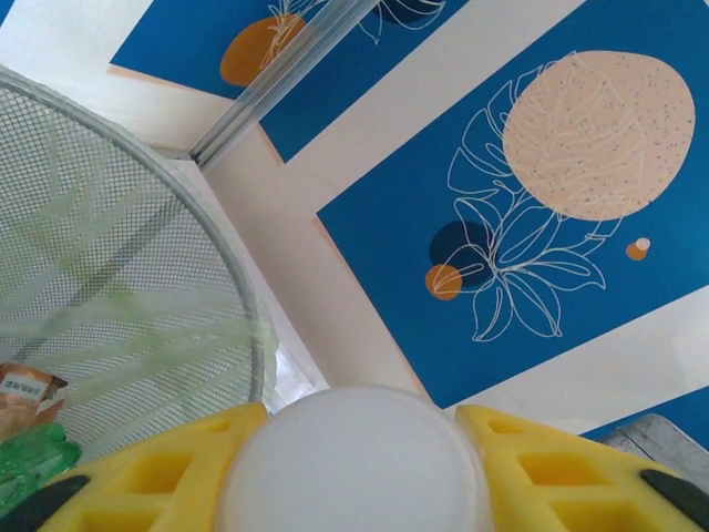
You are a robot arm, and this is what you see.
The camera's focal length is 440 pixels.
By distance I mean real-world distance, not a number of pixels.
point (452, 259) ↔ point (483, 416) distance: 25.4 inches.
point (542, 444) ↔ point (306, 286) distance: 30.1 inches.
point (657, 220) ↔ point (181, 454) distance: 27.4 inches.
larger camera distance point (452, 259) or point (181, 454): Point (452, 259).
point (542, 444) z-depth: 2.8 inches.
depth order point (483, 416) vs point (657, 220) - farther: Point (657, 220).
